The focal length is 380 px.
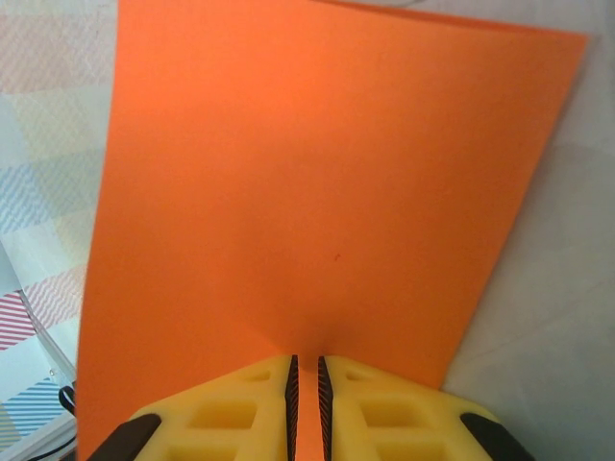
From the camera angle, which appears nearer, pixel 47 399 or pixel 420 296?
pixel 420 296

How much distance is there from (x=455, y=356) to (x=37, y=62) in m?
0.18

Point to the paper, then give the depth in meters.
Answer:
[317,192], 0.073 meters

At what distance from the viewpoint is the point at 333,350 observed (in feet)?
0.28

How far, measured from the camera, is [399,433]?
0.06 m

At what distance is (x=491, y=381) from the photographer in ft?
0.21

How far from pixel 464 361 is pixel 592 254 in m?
0.03

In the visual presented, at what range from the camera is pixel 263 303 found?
0.315ft

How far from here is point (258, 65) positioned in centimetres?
7.1

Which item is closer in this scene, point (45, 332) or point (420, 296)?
point (420, 296)

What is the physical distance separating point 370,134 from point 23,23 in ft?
0.52

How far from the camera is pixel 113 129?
112mm

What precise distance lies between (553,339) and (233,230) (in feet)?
0.23

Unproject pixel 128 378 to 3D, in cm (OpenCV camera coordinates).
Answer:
(-6.1, 5.1, 13.1)

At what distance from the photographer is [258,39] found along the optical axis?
0.226 ft

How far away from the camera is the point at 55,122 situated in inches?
6.42

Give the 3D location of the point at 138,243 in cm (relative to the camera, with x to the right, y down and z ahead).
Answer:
(-5.1, 0.4, 11.7)

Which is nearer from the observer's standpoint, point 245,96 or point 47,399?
point 245,96
